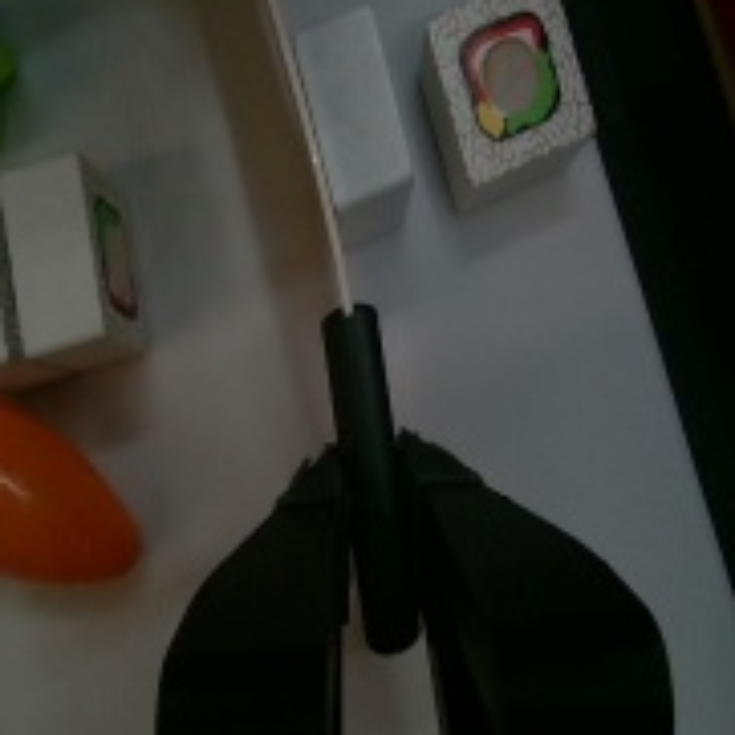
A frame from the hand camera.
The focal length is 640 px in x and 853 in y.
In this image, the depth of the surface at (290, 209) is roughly 23.1 cm.
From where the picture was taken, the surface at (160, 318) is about 22.8 cm away.
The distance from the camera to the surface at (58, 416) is 22.4 cm.
